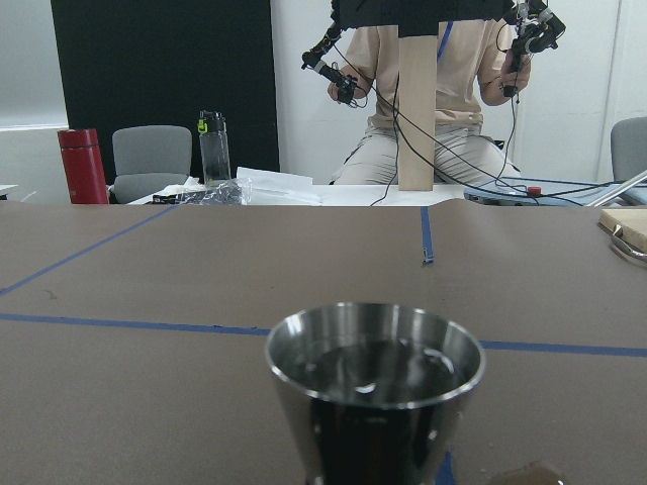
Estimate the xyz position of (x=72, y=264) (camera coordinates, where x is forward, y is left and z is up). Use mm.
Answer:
(523, 280, -21)

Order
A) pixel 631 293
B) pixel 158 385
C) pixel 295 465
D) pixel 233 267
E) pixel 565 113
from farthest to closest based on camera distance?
1. pixel 565 113
2. pixel 233 267
3. pixel 631 293
4. pixel 158 385
5. pixel 295 465

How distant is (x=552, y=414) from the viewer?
0.841 feet

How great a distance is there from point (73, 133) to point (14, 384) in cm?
63.7

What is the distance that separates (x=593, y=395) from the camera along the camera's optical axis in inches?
10.62

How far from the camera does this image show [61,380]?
30.8cm

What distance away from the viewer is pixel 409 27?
3.873 ft

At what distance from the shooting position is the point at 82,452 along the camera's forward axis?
24.4cm

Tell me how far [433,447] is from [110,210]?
2.288 ft

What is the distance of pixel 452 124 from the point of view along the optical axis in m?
1.647

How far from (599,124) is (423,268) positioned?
2407mm

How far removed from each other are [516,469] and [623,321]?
0.190 metres

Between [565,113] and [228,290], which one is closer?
[228,290]

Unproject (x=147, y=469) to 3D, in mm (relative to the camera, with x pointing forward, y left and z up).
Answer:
(231, 87, -111)

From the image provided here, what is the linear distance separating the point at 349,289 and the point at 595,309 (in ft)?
0.655

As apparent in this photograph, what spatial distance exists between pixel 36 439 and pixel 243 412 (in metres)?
0.111

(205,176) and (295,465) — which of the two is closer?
(295,465)

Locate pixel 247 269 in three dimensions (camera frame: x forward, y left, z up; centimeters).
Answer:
(48.6, 7.9, -2.5)

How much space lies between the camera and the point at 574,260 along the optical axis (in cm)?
47.2

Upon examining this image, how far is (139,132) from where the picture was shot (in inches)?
95.65

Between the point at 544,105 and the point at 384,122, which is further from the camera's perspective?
the point at 544,105

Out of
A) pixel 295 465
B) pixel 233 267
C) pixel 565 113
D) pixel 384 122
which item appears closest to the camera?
pixel 295 465

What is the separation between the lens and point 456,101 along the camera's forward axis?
1667mm
